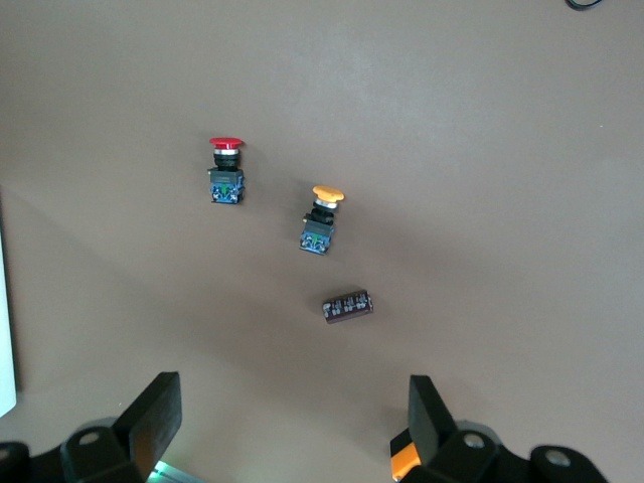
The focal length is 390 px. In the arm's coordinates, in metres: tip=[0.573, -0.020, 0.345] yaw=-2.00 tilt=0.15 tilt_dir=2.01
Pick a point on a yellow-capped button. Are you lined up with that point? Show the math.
Yellow-capped button: pixel (323, 218)
Where the gripper would land: (339, 228)
Gap right in the image ≈ -0.017 m
Gap up in the image ≈ 0.016 m
Image right, in the arm's axes = (cos(yaw), sin(yaw)) = (cos(-2.00), sin(-2.00)) = (-0.416, -0.909)
Image up, in the arm's axes = (-sin(yaw), cos(yaw)) = (0.909, -0.416)
Move = gap right × image right + gap up × image up = -0.017 × (-0.416, -0.909) + 0.016 × (0.909, -0.416) = (0.022, 0.009) m
New position = tip + move = (0.573, -0.020) + (0.022, 0.009) = (0.595, -0.011) m
Distance to move = √(0.022² + 0.009²) = 0.024 m
Lined up (within 0.02 m)? 0.024 ≥ 0.02, so no
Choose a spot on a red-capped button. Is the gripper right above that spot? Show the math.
Red-capped button: pixel (225, 170)
Where the gripper would land: (339, 228)
Gap right in the image ≈ -0.137 m
Gap up in the image ≈ 0.075 m
Image right, in the arm's axes = (cos(yaw), sin(yaw)) = (cos(-2.00), sin(-2.00)) = (-0.416, -0.909)
Image up, in the arm's axes = (-sin(yaw), cos(yaw)) = (0.909, -0.416)
Move = gap right × image right + gap up × image up = -0.137 × (-0.416, -0.909) + 0.075 × (0.909, -0.416) = (0.125, 0.093) m
New position = tip + move = (0.573, -0.020) + (0.125, 0.093) = (0.698, 0.073) m
Distance to move = √(0.125² + 0.093²) = 0.156 m
Lined up (within 0.02 m)? 0.156 ≥ 0.02, so no
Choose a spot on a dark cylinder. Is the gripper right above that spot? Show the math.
Dark cylinder: pixel (348, 306)
Where the gripper would land: (339, 228)
Gap right in the image ≈ 0.013 m
Gap up in the image ≈ -0.100 m
Image right, in the arm's axes = (cos(yaw), sin(yaw)) = (cos(-2.00), sin(-2.00)) = (-0.416, -0.909)
Image up, in the arm's axes = (-sin(yaw), cos(yaw)) = (0.909, -0.416)
Move = gap right × image right + gap up × image up = 0.013 × (-0.416, -0.909) + (-0.100) × (0.909, -0.416) = (-0.096, 0.030) m
New position = tip + move = (0.573, -0.020) + (-0.096, 0.030) = (0.477, 0.010) m
Distance to move = √((-0.096)² + 0.030²) = 0.101 m
Lined up (within 0.02 m)? 0.101 ≥ 0.02, so no
